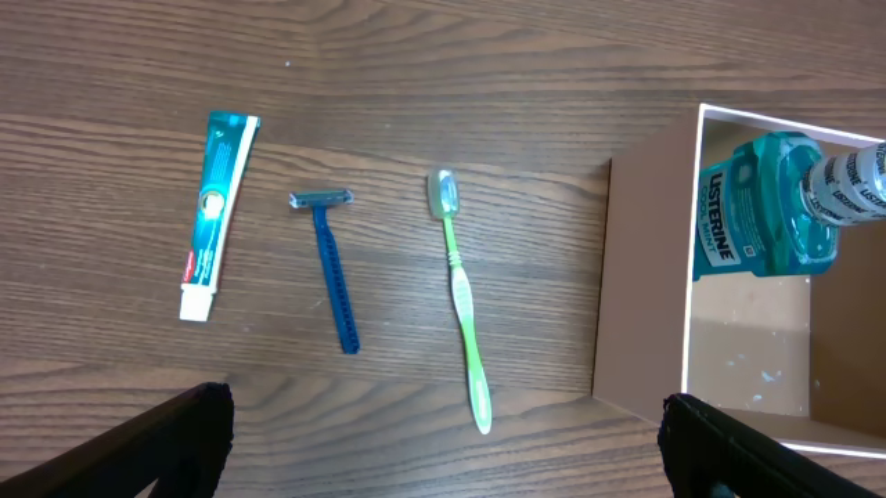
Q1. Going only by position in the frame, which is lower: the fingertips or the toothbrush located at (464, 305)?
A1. The fingertips are lower in the frame.

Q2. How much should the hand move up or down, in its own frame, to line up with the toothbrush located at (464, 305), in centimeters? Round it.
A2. Shift 10cm down.

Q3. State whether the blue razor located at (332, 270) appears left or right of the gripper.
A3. Going by the photo, left.

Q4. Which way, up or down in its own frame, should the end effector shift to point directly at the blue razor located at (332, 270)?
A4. It's down.

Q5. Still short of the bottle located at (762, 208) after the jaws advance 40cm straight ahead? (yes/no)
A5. no

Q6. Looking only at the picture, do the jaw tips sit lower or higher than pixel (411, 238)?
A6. In the picture, the jaw tips appear lower than pixel (411, 238).

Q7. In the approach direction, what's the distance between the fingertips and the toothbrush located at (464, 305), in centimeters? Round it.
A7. 20cm from the fingertips.

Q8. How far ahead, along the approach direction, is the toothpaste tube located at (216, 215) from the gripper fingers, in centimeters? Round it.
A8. About 20cm, forward only.

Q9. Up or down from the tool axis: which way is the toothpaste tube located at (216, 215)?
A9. Go down.

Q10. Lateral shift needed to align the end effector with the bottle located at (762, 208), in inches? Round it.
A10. 7in right, approximately.

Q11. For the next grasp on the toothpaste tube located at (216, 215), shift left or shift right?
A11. Left, judging by the image.

